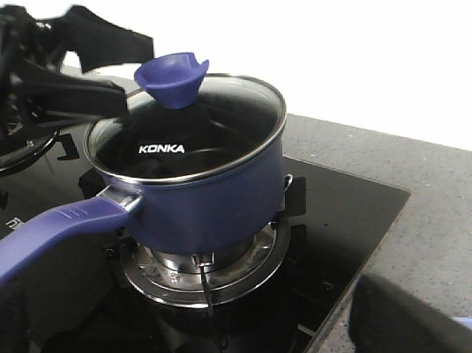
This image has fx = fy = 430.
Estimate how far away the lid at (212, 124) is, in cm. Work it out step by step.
Real span ≈ 16.4 cm
Endpoints: (87, 154), (284, 107)
Span in pixels = √((284 - 87)² + (154 - 107)²) = 203 px
Distance = focal length · real span / span in pixels = 430 · 16.4 / 203 = 34.7 cm
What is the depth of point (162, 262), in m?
0.421
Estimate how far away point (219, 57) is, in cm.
66.8
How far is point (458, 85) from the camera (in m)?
0.476
